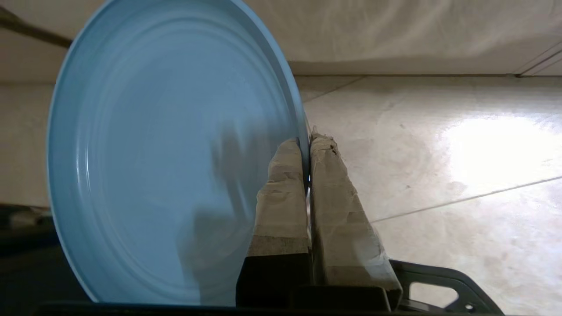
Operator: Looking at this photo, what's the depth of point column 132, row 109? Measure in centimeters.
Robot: 19.8 cm
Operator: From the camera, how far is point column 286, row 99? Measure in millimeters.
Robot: 150 mm
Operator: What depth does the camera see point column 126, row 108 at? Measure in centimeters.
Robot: 19.9 cm
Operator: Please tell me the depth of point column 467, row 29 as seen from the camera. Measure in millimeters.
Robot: 305 mm
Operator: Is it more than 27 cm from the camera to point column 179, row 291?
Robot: no
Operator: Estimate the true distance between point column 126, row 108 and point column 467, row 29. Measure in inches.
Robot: 13.6 in
